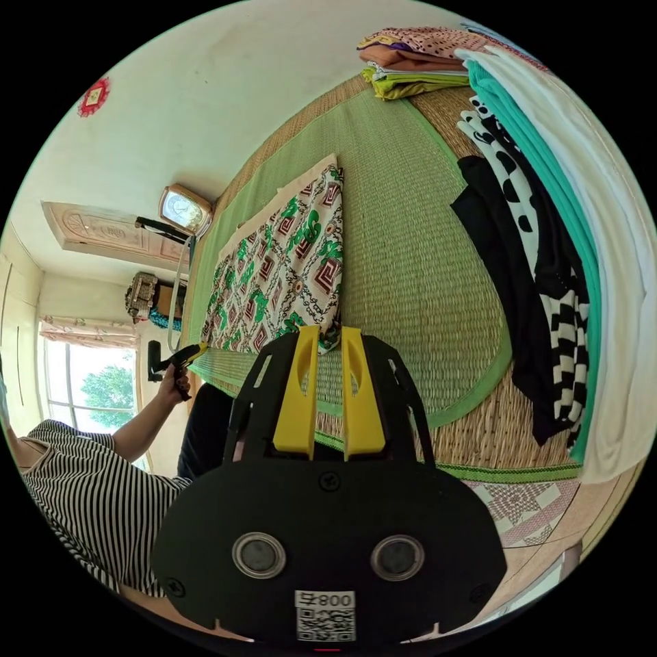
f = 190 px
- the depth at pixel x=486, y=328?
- It's roughly 11.9 cm from the lens.
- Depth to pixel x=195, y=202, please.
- 75.0 cm or so.
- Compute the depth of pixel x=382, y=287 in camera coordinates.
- Around 18.2 cm.
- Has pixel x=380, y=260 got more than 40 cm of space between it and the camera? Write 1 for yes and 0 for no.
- 0
